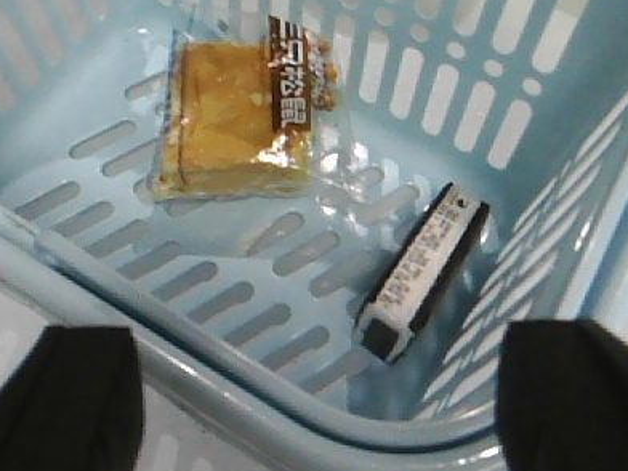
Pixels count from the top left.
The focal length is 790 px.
Q: If I'm looking through this camera, how far away is the spot at (x=268, y=425) (centimetres)? Round it. Number only.
A: 19
Q: Need to know if the spot at (x=620, y=52) is further from the camera than the spot at (x=18, y=144).
A: No
Q: depth of the spot at (x=577, y=374)
[centimetres] Round it. Number only.
A: 10
Q: Camera-to-spot at (x=382, y=108) range (centimetres)? Round it. Number only.
A: 41
Q: What distance separates the spot at (x=268, y=425) from the spot at (x=620, y=52) (centimetres)? Round it. Number only.
A: 20
Q: Tell me how far into the scene the spot at (x=358, y=28) sits, measured from the camera. [centimetres] Round it. Number only.
A: 38
